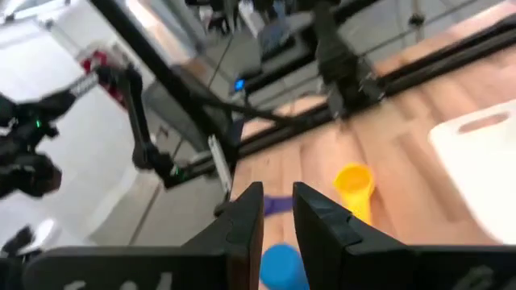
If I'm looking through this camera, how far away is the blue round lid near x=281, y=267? Around 37.6 centimeters
